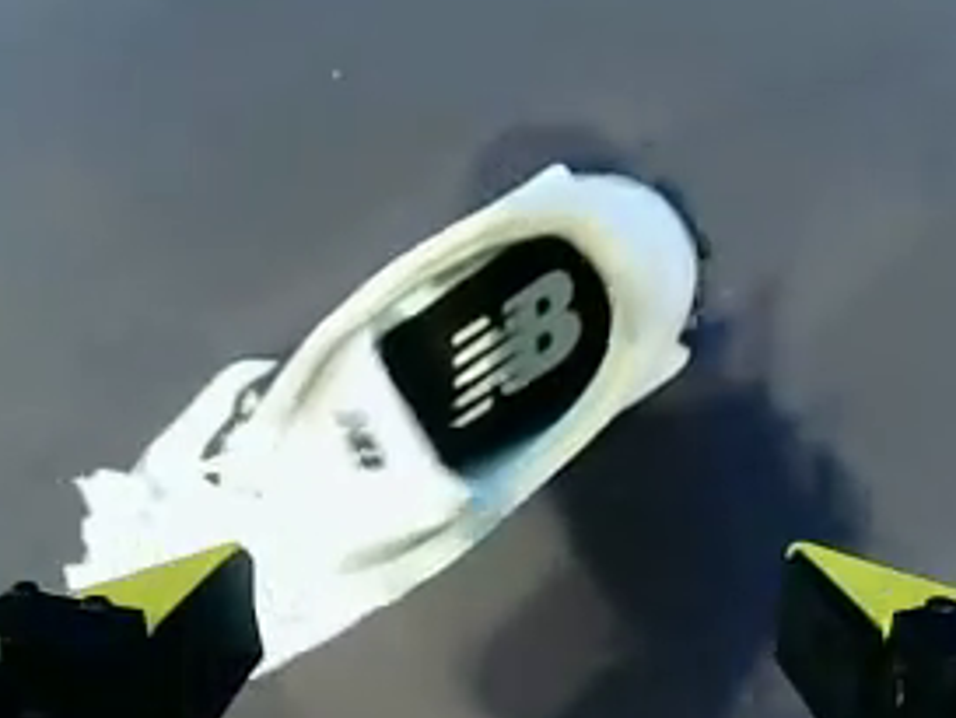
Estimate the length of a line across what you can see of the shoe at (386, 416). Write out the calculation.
True span ≈ 7.7 cm
Edge pixels: (325, 321), (470, 548)
Apparent span = √((470 − 325)² + (548 − 321)²) = 269 px
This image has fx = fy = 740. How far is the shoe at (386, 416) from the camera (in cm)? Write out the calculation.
Depth = focal length × true span ÷ apparent span = 740 × 7.7 ÷ 269 = 21.2 cm
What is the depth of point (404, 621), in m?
0.293
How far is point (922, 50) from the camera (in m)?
0.285
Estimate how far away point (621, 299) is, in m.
0.180
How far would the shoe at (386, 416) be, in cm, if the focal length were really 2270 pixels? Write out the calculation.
Depth = focal length × true span ÷ apparent span = 2270 × 7.7 ÷ 269 = 65.0 cm
